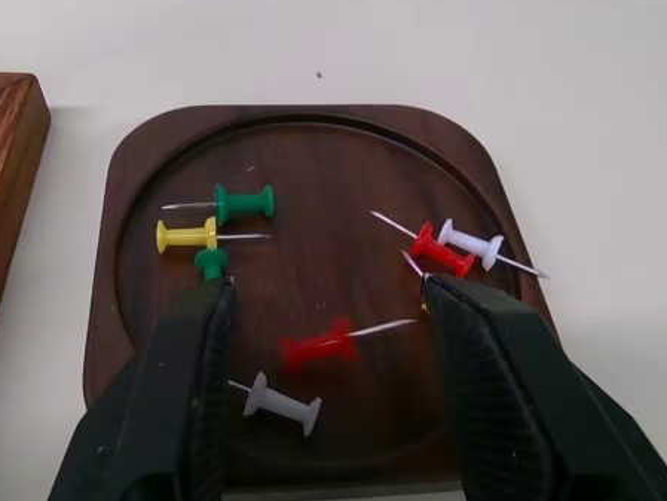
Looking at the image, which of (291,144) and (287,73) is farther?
(287,73)

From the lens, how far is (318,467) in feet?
0.326

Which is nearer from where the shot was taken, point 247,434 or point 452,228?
point 247,434

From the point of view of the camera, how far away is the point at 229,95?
16.5 cm

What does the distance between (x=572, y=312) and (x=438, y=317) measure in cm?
4.3

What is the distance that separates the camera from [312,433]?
0.340ft

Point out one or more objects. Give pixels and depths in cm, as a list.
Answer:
- tray (308, 137): 14.9 cm

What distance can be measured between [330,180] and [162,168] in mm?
40

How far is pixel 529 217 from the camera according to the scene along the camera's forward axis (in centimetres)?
15.6

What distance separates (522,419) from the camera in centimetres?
6.7

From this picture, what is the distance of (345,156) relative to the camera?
0.484ft

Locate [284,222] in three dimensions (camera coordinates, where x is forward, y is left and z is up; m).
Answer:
(0.133, 0.011, 0.006)

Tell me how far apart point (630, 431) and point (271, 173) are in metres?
0.096

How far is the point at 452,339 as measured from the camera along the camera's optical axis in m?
0.103

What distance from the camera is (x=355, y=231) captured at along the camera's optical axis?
5.29 inches

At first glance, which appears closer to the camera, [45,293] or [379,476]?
[379,476]

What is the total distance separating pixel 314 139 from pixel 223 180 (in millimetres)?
27

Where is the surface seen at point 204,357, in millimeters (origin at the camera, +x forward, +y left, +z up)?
(77, 17, -14)
